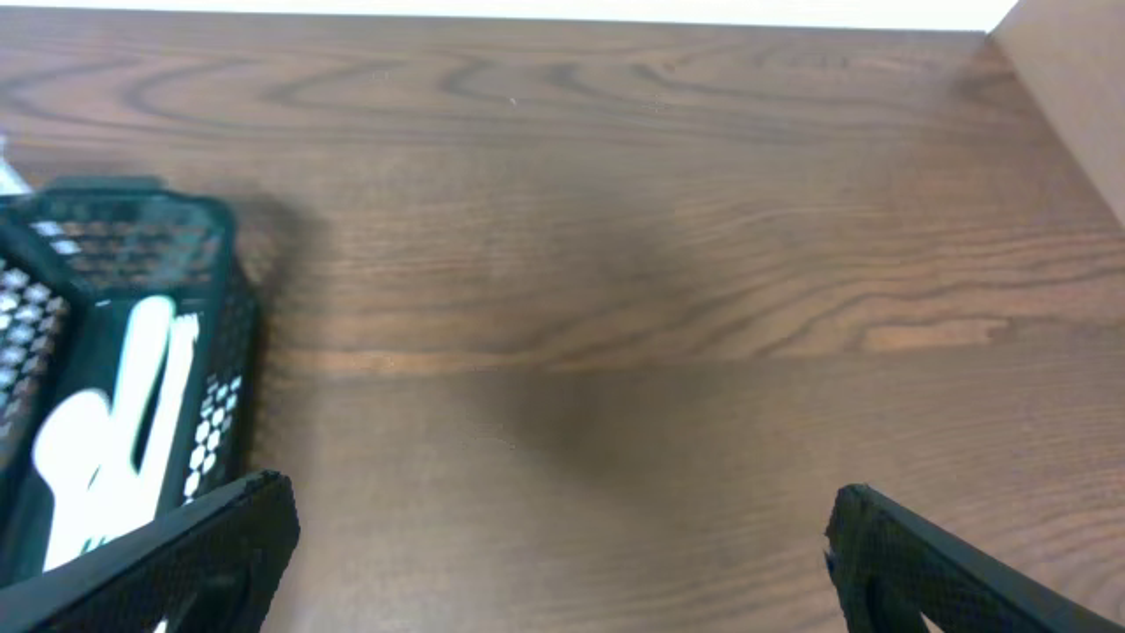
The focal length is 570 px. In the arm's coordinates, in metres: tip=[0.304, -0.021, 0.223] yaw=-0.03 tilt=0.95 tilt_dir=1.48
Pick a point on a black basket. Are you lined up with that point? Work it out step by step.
Black basket: pixel (111, 240)
Spot straight below the gripper: (523, 601)
Error right in the picture ≈ -0.230 m
Error up in the picture ≈ 0.168 m
Picture right, in the arm's axes = (cos(yaw), sin(yaw)) = (cos(-0.03), sin(-0.03)) = (1.000, -0.030)
Picture up, in the arm's axes = (-sin(yaw), cos(yaw)) = (0.030, 1.000)
Move = error right · picture right + error up · picture up = -0.230 · (1.000, -0.030) + 0.168 · (0.030, 1.000) = (-0.225, 0.175) m
Target = tip + move = (0.304, -0.021) + (-0.225, 0.175) = (0.079, 0.154) m
Length of the move = √((-0.225)² + 0.175²) = 0.285 m
Lined up (within 0.02 m)? 0.285 ≥ 0.02, so no
